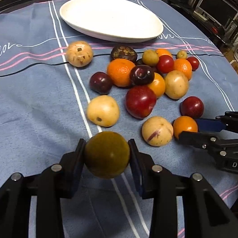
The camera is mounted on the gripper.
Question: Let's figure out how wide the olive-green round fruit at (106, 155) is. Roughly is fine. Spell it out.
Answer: Three centimetres.

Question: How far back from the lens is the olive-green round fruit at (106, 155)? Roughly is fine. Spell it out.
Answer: Nine centimetres.

